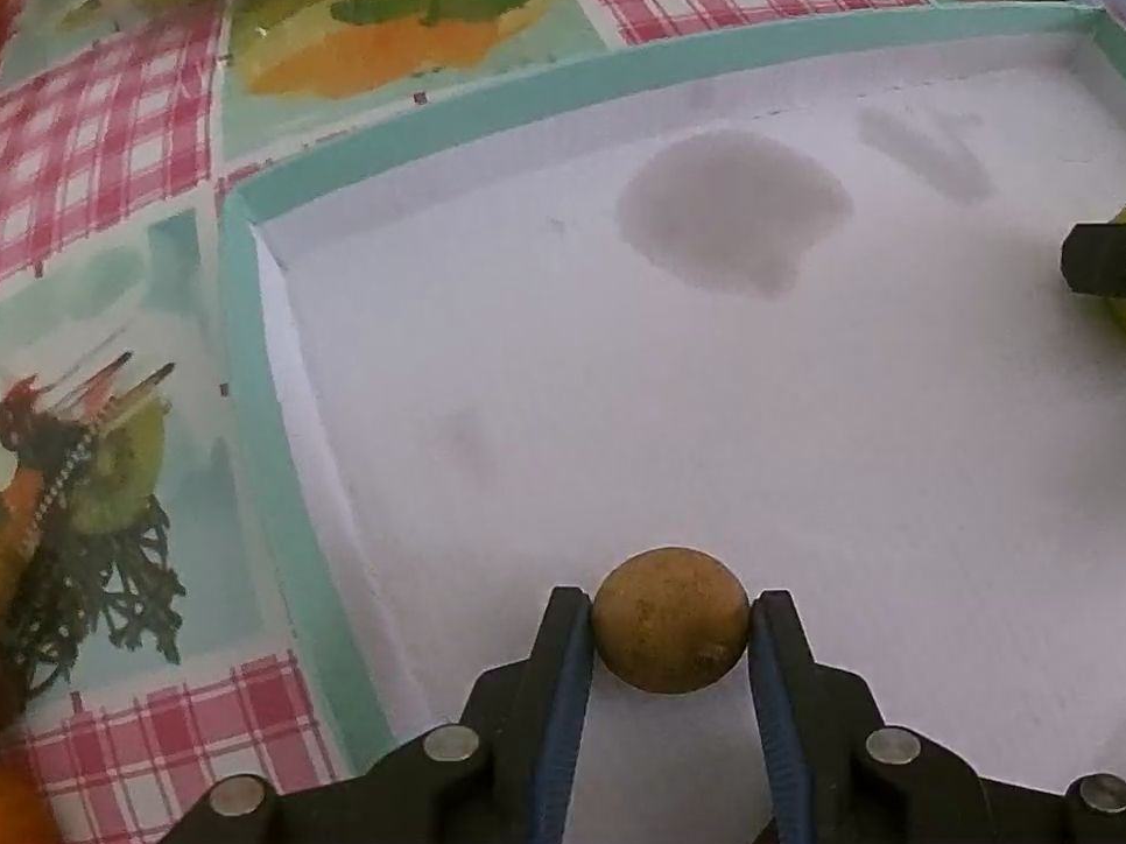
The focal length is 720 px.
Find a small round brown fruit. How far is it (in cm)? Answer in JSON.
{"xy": [670, 618], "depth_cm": 10.4}
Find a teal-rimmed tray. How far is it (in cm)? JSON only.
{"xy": [266, 347], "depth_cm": 12.0}
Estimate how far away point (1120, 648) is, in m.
0.136
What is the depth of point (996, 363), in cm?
15.8
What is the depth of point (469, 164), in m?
0.149
